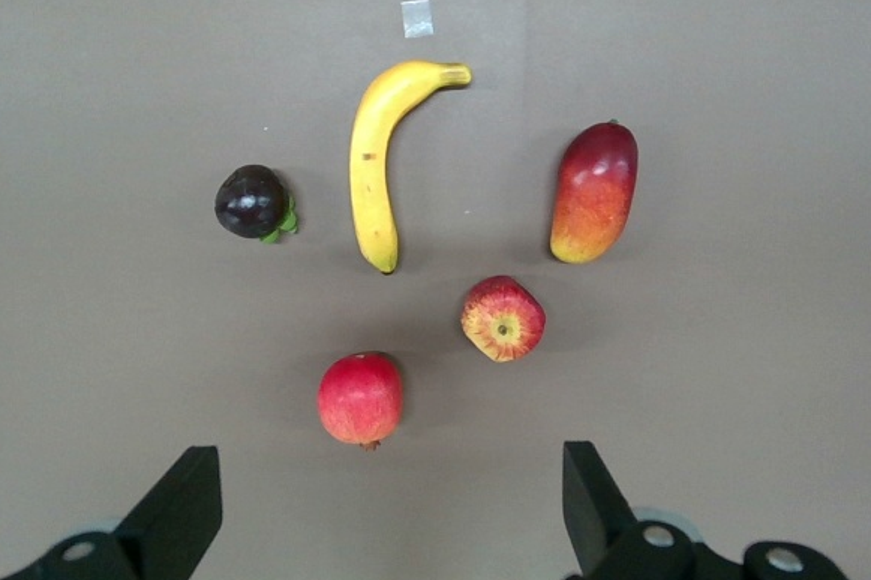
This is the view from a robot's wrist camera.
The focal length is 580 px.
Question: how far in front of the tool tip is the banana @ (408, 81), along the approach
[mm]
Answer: The banana @ (408, 81) is 321 millimeters ahead.

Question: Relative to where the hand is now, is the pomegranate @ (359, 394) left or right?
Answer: It's left for the pomegranate @ (359, 394).

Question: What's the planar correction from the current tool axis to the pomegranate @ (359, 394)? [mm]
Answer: It's 52 millimeters left and 100 millimeters down.

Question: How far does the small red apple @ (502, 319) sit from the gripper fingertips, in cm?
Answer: Roughly 32.3 centimeters.

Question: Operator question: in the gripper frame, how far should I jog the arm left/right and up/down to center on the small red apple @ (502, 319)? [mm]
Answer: It's 68 millimeters right and 33 millimeters down.

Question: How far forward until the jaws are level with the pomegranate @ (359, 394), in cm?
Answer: Approx. 32.1 centimeters.

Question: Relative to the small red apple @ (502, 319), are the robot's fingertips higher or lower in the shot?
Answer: In the shot, the robot's fingertips appear lower than the small red apple @ (502, 319).

